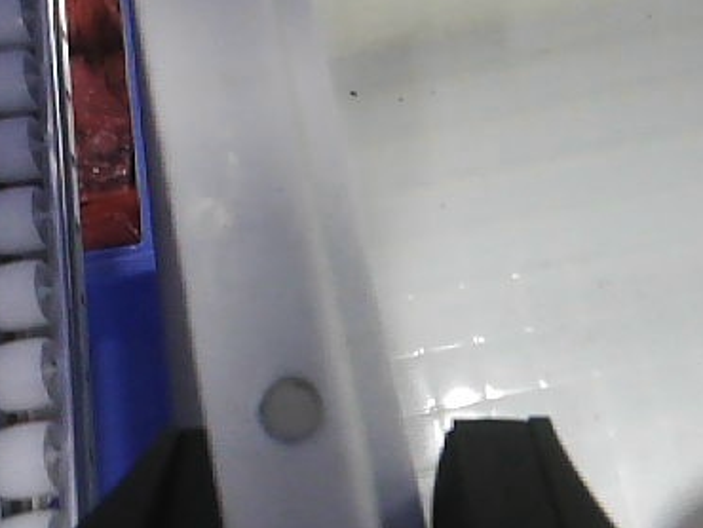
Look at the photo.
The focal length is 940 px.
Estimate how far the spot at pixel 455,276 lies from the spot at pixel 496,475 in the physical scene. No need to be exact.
The straight-line distance between the spot at pixel 496,475 and the spot at pixel 455,276 is 22 centimeters.
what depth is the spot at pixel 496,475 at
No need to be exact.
The distance between the lens and the spot at pixel 496,475 is 10 centimeters.
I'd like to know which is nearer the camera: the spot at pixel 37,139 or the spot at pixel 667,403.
Out of the spot at pixel 37,139 and the spot at pixel 667,403, closest to the camera is the spot at pixel 667,403.
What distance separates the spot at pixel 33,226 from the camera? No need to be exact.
Seen from the camera, the spot at pixel 33,226 lies at a depth of 42 centimeters.
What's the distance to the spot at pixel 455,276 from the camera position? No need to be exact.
Measured from the camera, the spot at pixel 455,276 is 32 centimeters away.
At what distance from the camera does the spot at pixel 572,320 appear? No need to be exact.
The z-distance from the camera to the spot at pixel 572,320 is 31 centimeters.
